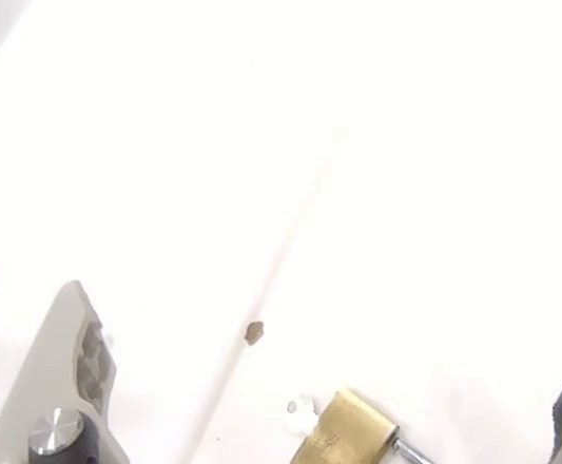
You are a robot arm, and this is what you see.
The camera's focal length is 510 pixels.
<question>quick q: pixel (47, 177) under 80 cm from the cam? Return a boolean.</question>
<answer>True</answer>
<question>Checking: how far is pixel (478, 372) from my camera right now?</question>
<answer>Approx. 22.5 cm</answer>
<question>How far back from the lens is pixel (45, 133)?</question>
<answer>Approx. 46.1 cm</answer>
